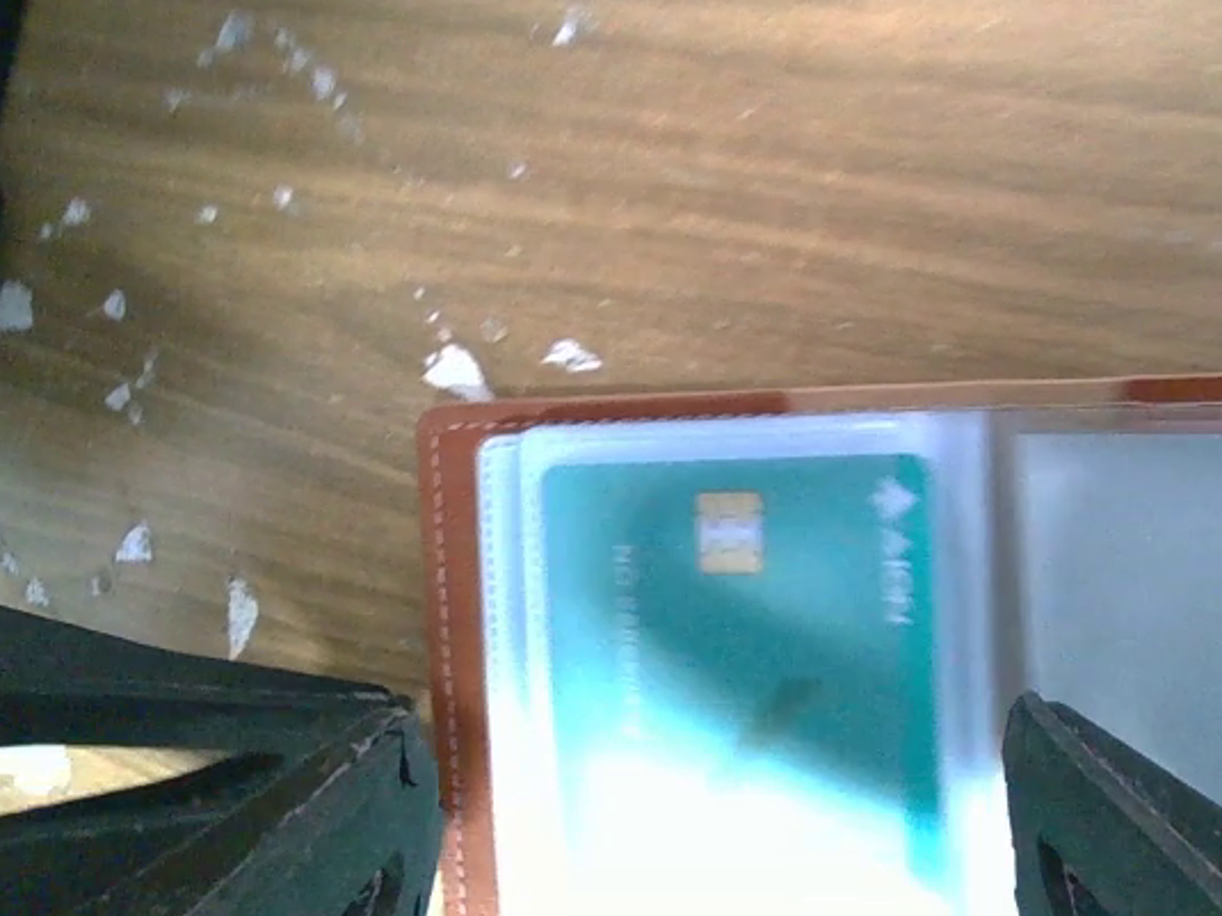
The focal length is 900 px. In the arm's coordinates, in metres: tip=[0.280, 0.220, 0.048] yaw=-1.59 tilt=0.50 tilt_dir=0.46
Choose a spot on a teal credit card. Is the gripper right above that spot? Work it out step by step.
Teal credit card: at (741, 608)
Going straight down, the gripper lands at: (765, 692)
Error right in the image ≈ -0.003 m
Error up in the image ≈ 0.011 m
Image right, in the arm's axes = (cos(yaw), sin(yaw)) = (cos(-1.59), sin(-1.59)) = (-0.019, -1.000)
Image up, in the arm's axes = (-sin(yaw), cos(yaw)) = (1.000, -0.019)
Move = error right · image right + error up · image up = -0.003 · (-0.019, -1.000) + 0.011 · (1.000, -0.019) = (0.011, 0.003) m
Target = tip + move = (0.280, 0.220) + (0.011, 0.003) = (0.291, 0.223) m
Length of the move = √(0.011² + 0.003²) = 0.011 m
Lined up (within 0.02 m)? 0.011 < 0.02, so yes
